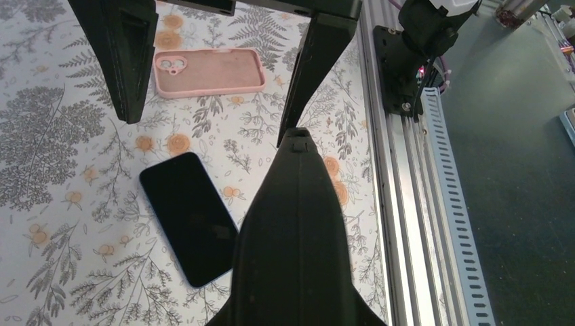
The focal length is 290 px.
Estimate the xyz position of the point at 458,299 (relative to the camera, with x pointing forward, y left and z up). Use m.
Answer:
(0.373, -0.218, -0.177)

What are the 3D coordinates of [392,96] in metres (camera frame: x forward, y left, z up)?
(0.489, -0.174, 0.110)

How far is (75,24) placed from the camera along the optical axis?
0.403 m

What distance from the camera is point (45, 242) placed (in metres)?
0.288

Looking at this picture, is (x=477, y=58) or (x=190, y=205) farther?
(x=477, y=58)

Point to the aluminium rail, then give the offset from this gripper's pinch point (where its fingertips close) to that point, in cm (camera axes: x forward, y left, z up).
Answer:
(400, 223), offset (30.7, -15.2, -5.0)

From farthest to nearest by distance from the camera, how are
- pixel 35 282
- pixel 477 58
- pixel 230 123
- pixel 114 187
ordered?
1. pixel 477 58
2. pixel 230 123
3. pixel 114 187
4. pixel 35 282

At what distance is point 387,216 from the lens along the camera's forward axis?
40.3 cm

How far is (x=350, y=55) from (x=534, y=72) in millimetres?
457

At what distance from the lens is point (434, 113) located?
20.09 inches

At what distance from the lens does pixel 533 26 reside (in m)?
0.735

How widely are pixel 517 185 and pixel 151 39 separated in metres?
0.574

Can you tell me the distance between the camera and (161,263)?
0.307 m

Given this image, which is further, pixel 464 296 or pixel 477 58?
pixel 477 58

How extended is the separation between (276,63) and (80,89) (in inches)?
10.73

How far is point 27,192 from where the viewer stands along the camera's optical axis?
0.302 m

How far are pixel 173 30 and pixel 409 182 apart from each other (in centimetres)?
42.2

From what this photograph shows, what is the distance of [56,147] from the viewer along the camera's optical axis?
328 mm
